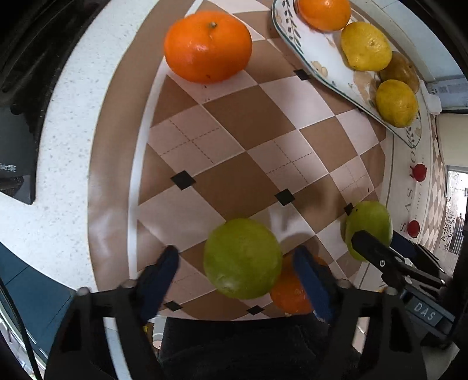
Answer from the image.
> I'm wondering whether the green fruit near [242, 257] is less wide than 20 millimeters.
No
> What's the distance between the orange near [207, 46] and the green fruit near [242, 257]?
124 millimeters
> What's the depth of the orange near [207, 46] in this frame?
76 millimeters
